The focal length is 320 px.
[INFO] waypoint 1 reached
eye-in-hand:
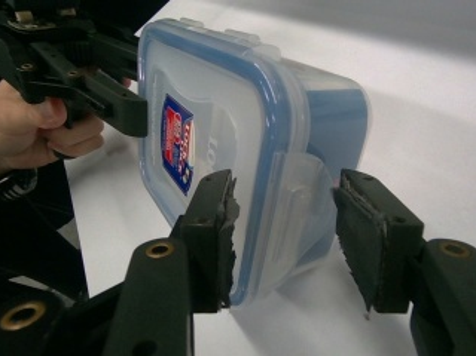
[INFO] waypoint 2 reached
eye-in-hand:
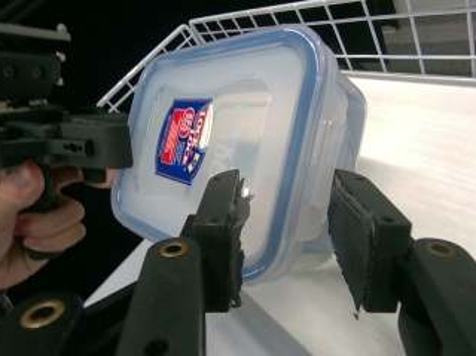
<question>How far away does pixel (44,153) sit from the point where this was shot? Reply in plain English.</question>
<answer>Approximately 186 mm.</answer>
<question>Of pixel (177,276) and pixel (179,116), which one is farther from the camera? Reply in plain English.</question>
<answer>That's pixel (179,116).</answer>
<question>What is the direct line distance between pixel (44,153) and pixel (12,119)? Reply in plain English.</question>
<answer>Somewhere around 49 mm.</answer>
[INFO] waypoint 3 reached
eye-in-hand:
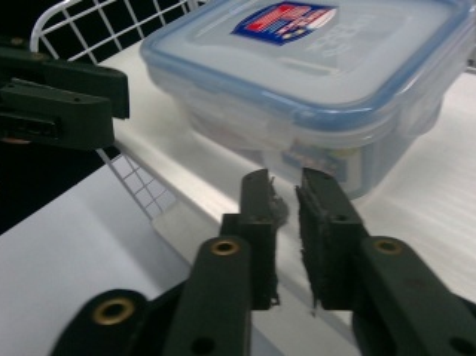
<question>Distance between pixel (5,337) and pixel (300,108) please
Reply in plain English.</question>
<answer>It comes to 427 mm.</answer>
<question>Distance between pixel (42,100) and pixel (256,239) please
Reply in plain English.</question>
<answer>105 mm</answer>
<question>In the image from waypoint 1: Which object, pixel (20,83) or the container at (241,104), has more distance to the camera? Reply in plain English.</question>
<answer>Farther: pixel (20,83)</answer>
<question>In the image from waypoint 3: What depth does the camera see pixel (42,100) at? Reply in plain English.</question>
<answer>Approximately 127 mm.</answer>
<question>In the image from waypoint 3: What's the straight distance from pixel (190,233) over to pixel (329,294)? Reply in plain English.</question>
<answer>I get 310 mm.</answer>
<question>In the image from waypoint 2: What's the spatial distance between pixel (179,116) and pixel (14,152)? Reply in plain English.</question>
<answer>Close to 90 mm.</answer>
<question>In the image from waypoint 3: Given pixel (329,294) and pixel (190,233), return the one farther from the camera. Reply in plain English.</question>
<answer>Pixel (190,233) is the farther one.</answer>
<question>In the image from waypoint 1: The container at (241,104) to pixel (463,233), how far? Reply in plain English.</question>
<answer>Close to 98 mm.</answer>
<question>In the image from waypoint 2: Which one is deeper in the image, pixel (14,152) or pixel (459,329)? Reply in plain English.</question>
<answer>Pixel (14,152) is farther.</answer>
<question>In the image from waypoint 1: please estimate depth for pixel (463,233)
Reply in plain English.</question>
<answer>Close to 118 mm.</answer>
